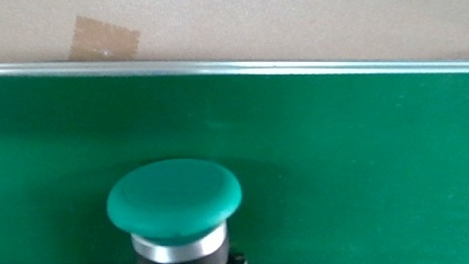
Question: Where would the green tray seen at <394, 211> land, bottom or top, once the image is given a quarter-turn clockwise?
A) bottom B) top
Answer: A

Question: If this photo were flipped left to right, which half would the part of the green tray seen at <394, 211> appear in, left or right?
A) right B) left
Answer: B

